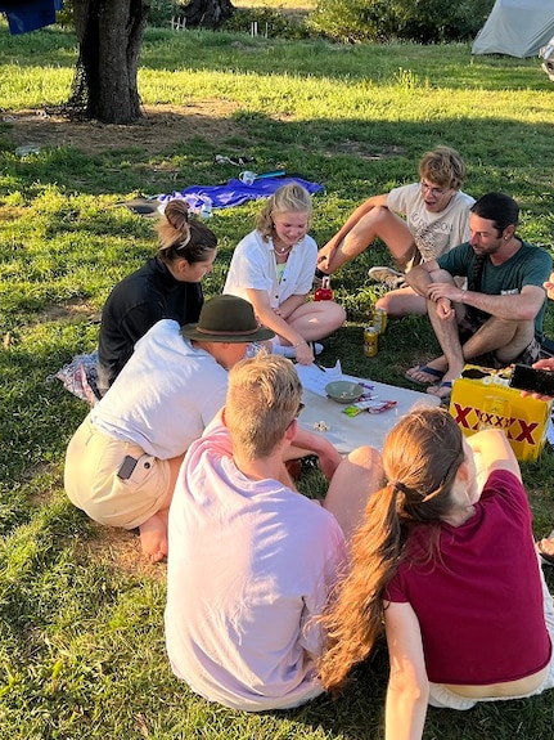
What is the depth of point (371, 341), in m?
4.89
